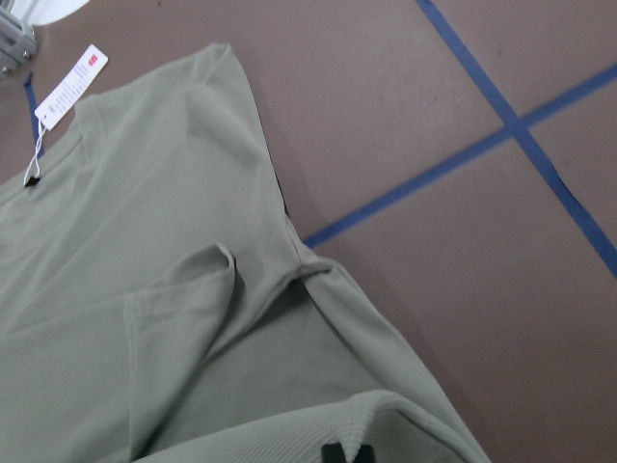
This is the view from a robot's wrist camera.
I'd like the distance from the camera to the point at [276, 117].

37.8 cm

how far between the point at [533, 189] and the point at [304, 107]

18.7 cm

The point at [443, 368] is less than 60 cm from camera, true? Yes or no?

yes

